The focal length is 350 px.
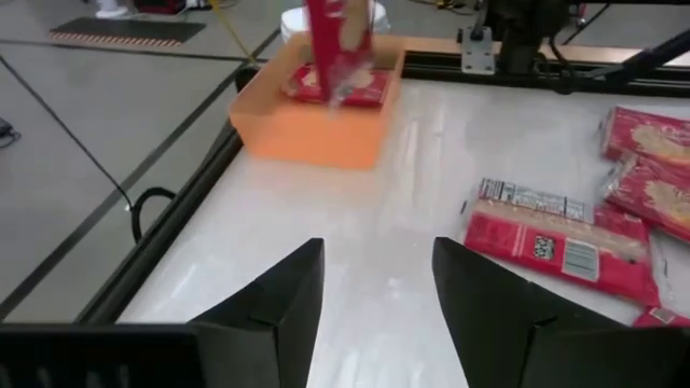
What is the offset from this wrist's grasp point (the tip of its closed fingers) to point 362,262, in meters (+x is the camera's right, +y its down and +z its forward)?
(0.004, 0.044, 0.228)

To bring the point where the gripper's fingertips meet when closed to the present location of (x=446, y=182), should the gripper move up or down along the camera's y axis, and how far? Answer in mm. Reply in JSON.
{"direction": "up", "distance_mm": 36}

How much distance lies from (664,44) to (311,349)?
2.085ft

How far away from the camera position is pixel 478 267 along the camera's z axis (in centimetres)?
8.1

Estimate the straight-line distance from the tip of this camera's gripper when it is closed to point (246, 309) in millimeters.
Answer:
54

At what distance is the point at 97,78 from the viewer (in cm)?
259.4

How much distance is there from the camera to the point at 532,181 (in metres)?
0.40

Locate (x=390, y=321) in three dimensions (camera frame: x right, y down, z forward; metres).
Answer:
(0.036, 0.105, 0.295)

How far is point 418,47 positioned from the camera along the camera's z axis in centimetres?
63.0

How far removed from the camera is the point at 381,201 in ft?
1.29

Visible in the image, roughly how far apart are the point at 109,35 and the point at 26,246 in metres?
2.53

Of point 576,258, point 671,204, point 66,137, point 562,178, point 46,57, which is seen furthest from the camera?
point 46,57

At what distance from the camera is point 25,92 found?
8.200 feet

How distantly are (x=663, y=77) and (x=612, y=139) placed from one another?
8.06 inches

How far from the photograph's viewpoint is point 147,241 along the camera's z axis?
0.35 m

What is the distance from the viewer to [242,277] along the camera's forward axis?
13.08 inches

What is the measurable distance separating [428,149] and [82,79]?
3110 millimetres

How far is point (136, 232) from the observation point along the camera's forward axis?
1.24 metres

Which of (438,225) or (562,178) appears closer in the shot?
(438,225)

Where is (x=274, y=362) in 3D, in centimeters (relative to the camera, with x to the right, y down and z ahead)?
(-1.3, 2.8, 5.9)

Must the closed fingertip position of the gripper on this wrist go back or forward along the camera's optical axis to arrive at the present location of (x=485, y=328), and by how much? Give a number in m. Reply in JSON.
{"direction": "back", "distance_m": 0.036}

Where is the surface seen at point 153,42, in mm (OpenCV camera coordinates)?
(-1678, -1338, 2986)

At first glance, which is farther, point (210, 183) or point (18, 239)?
point (18, 239)

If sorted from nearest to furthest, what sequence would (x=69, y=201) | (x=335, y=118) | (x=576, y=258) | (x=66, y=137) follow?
(x=576, y=258) < (x=335, y=118) < (x=69, y=201) < (x=66, y=137)

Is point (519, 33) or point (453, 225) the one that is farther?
point (519, 33)

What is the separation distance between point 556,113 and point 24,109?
10.317 ft

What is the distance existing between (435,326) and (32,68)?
3.76 m
